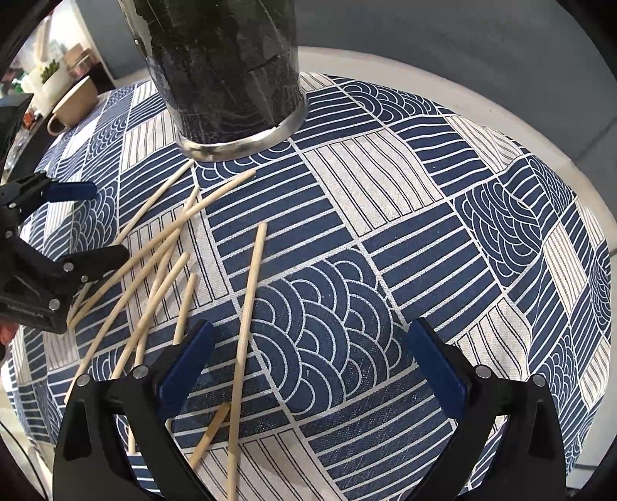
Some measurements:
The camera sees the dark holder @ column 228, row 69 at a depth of 9.6 cm.
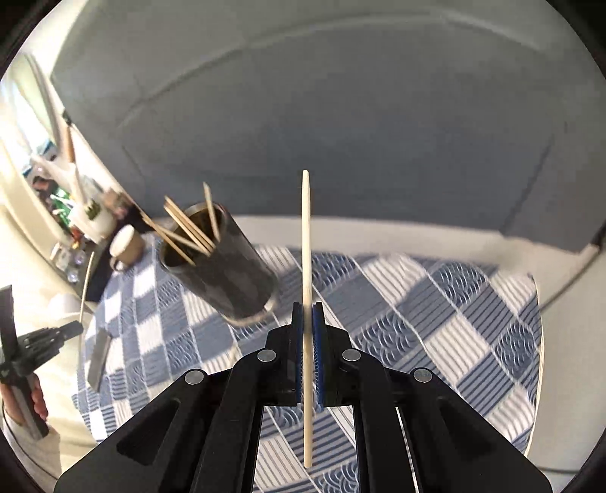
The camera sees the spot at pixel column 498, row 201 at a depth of 24.3 cm.
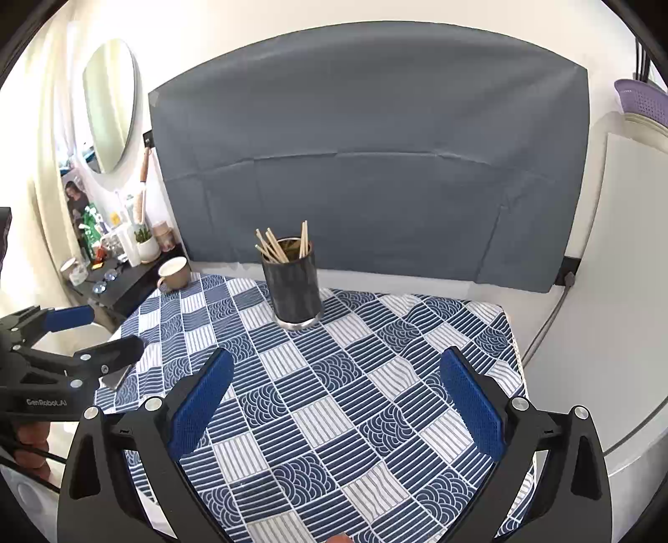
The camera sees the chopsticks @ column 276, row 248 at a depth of 51.6 cm.
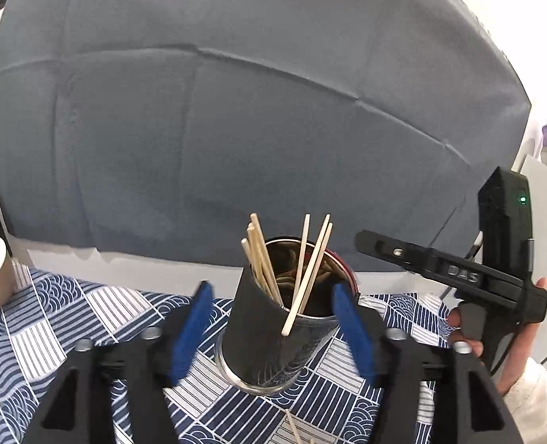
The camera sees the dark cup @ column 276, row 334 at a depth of 18.0 cm.
